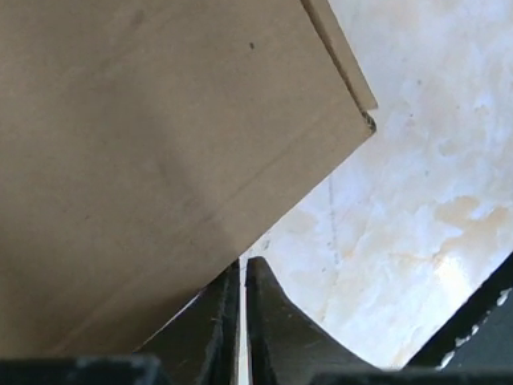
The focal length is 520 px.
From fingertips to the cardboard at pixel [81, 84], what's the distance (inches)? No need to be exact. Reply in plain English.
Looks like 3 inches.

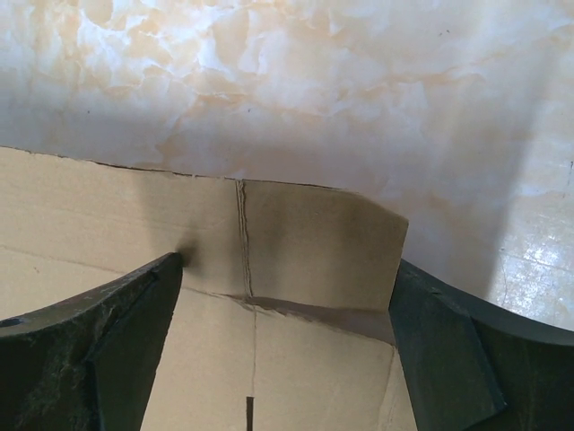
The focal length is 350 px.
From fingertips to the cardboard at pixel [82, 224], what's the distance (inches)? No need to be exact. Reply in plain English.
Looks like 4 inches.

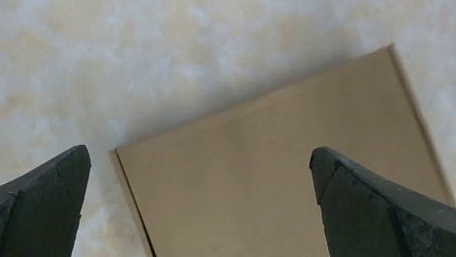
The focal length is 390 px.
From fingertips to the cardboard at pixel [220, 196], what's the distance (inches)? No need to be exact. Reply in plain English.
Looks like 6 inches.

